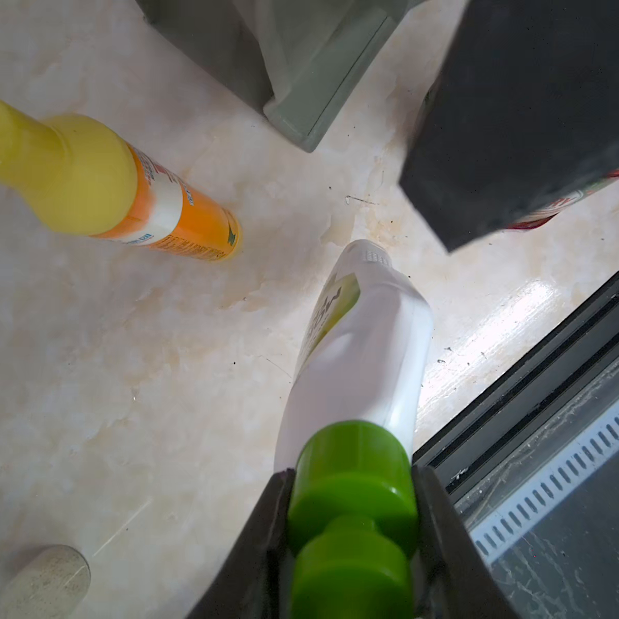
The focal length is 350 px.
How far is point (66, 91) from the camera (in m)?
0.36
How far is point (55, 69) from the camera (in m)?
0.36
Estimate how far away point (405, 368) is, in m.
0.11
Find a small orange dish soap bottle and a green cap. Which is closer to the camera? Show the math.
Small orange dish soap bottle: at (97, 190), depth ≈ 15.8 cm
Green cap: at (351, 508), depth ≈ 7.3 cm
Comparison: 7.3 < 15.8
Closer: green cap
